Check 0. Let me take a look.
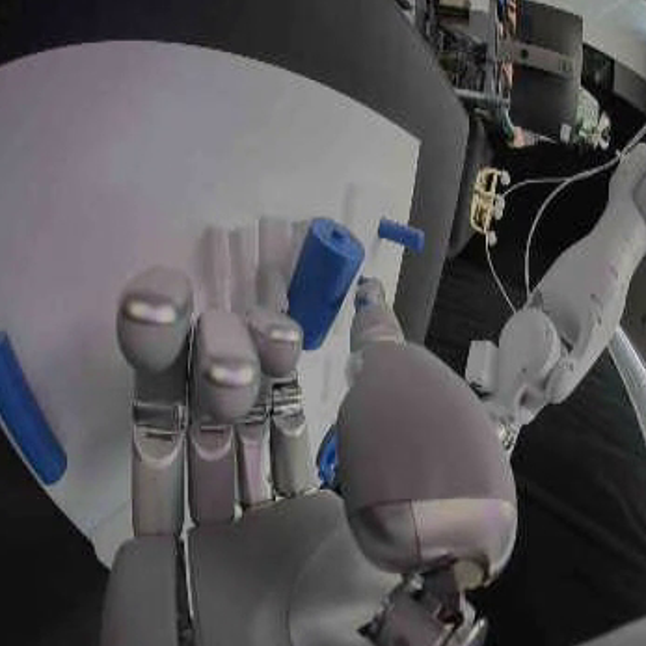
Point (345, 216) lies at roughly 18.3 cm from the camera.
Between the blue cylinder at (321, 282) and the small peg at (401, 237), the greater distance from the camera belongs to the small peg.
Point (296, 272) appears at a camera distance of 13.9 cm.
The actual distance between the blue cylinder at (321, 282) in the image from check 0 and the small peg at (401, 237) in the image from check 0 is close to 11.5 cm.
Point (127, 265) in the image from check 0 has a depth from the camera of 7.8 cm.
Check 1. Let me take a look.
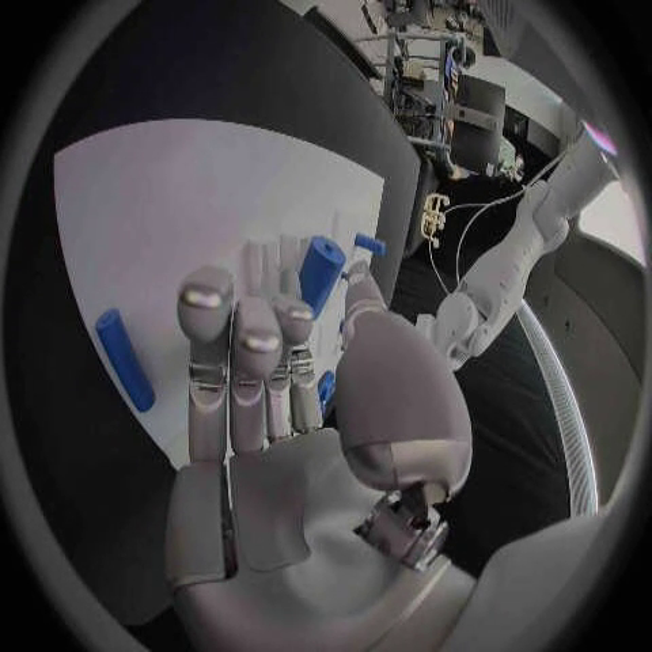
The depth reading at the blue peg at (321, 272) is 14.9 cm.
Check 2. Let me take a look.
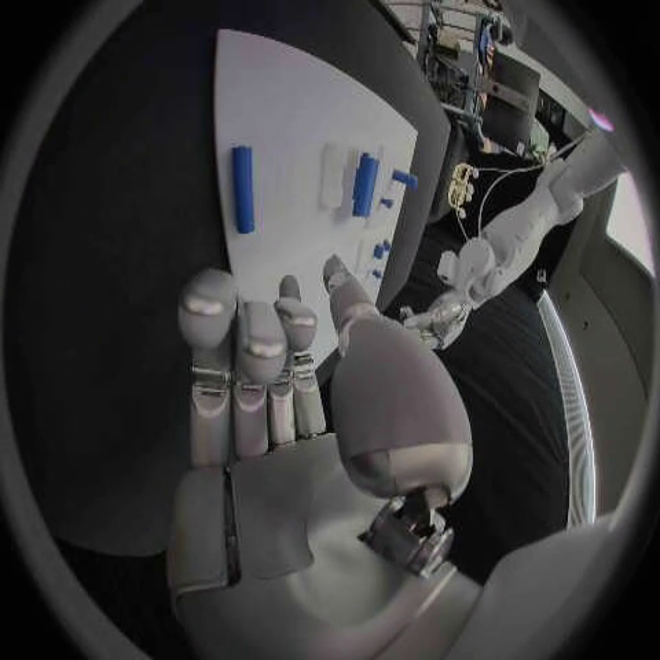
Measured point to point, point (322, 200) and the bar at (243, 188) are 9.9 cm apart.
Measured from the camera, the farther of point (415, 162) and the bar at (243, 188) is point (415, 162).
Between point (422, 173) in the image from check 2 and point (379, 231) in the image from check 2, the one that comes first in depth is point (379, 231) in the image from check 2.
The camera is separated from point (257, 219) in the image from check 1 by 11.7 cm.
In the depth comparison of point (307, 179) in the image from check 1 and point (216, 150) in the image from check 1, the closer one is point (216, 150) in the image from check 1.
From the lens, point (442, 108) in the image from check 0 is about 31.0 cm away.
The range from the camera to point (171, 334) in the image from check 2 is 12.6 cm.
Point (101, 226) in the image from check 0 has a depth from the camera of 6.6 cm.
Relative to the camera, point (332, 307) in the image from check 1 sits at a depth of 25.8 cm.
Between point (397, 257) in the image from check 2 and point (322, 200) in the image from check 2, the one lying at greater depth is point (397, 257) in the image from check 2.
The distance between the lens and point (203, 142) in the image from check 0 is 8.8 cm.
